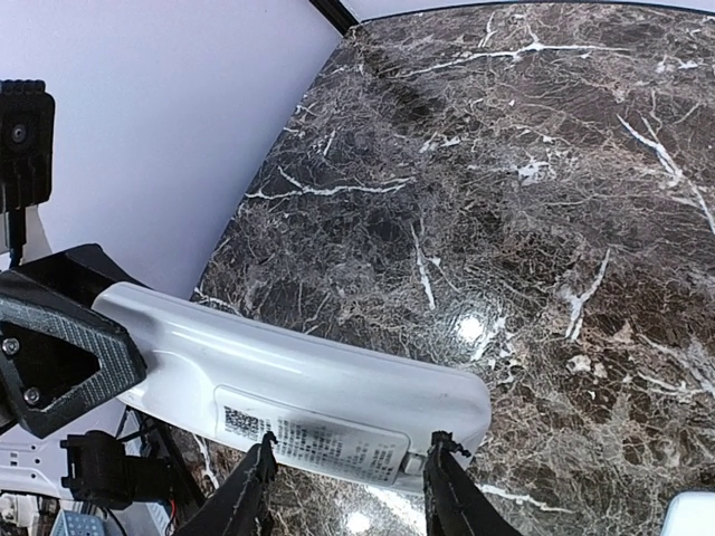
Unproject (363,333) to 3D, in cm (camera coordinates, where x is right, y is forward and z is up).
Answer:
(1.5, 33.3, -5.7)

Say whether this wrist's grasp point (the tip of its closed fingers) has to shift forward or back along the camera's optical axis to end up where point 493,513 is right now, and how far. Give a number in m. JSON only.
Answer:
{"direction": "back", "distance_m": 0.034}

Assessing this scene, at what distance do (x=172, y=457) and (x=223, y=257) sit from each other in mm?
290

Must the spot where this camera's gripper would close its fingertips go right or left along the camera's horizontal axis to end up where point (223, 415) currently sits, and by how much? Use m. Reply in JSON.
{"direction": "left", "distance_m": 0.037}

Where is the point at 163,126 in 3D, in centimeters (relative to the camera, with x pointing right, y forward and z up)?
(-26.2, 48.0, 20.3)

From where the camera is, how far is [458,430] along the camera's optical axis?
9.5 centimetres

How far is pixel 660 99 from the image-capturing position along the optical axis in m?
0.223

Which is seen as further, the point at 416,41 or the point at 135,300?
the point at 416,41

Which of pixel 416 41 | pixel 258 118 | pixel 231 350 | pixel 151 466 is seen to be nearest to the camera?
pixel 231 350

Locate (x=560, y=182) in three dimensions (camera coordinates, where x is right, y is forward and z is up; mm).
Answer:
(169, 266, 68)

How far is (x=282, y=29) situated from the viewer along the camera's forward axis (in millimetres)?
542

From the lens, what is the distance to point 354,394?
9.7 cm

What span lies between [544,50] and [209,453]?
0.583 m

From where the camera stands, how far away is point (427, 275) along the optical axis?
31.4 centimetres

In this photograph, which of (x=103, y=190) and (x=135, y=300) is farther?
(x=103, y=190)

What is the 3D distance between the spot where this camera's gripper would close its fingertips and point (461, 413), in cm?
3.3

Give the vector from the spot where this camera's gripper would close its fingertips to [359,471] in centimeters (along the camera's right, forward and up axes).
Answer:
(0.3, 0.9, -0.8)

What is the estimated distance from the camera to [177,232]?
1.764ft

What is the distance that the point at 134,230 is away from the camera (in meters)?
0.495

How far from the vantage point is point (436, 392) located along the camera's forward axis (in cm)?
9.6

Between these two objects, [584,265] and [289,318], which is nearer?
[584,265]

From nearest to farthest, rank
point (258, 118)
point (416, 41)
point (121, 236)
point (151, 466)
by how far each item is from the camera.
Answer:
point (151, 466), point (416, 41), point (121, 236), point (258, 118)

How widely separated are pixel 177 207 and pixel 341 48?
0.363 m

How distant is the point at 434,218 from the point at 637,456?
25.0 centimetres

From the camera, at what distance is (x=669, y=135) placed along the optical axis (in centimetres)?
21.3

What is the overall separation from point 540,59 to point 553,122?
0.089m

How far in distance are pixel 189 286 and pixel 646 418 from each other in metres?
0.593
